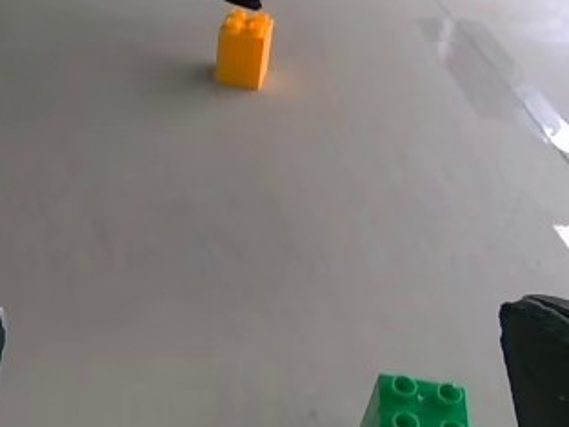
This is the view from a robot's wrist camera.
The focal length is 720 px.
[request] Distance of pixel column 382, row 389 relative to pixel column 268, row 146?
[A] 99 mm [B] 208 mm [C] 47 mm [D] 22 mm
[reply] [B] 208 mm
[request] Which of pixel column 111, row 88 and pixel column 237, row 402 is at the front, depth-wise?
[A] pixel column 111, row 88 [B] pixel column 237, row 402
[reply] [B] pixel column 237, row 402
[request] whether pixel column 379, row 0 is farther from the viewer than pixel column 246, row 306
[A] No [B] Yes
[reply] [B] Yes
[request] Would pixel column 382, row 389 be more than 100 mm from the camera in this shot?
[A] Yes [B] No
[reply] [A] Yes
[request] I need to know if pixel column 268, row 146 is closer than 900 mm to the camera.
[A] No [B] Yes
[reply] [B] Yes
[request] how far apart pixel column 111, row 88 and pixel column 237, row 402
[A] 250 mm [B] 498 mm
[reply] [A] 250 mm
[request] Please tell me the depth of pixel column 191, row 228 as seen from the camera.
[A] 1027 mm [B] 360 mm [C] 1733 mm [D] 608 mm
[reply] [B] 360 mm
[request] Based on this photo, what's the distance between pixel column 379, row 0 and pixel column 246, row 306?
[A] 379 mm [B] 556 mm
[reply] [A] 379 mm
